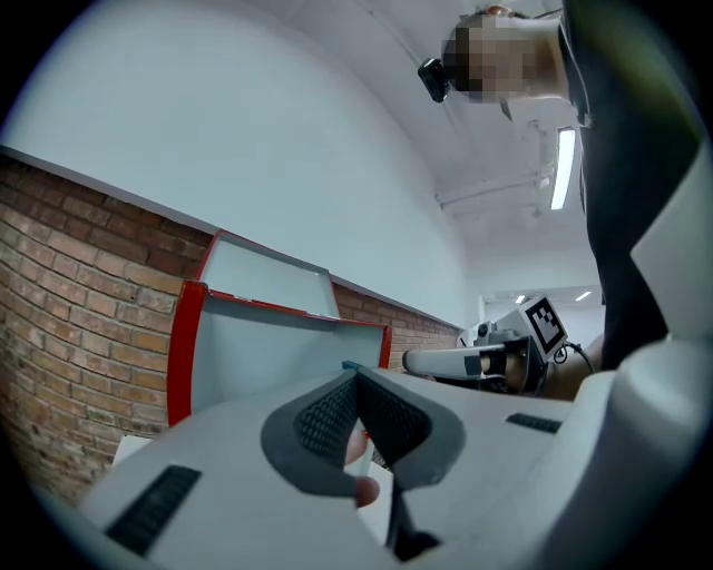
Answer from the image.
Input: Work out how far the spot at pixel x=384, y=313 is from the spot at pixel x=460, y=145. I need it in m. Return JSON.
Output: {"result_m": 1.93}
Input: Work out how far the spot at pixel x=484, y=165 is from the spot at pixel x=314, y=200. I need it in m. Return JSON.
Output: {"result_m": 2.25}
Input: Work out how far the spot at pixel x=474, y=252 is from the spot at pixel x=429, y=214. I need it in m. Return JSON.
Output: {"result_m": 2.23}
Input: distance from camera to the spot at pixel x=384, y=313? I need it in m. Return JSON.
Output: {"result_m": 1.06}
Input: What's the z-distance of the spot at pixel x=438, y=168 from the camera? I need it in m. Return JSON.
Output: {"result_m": 1.66}
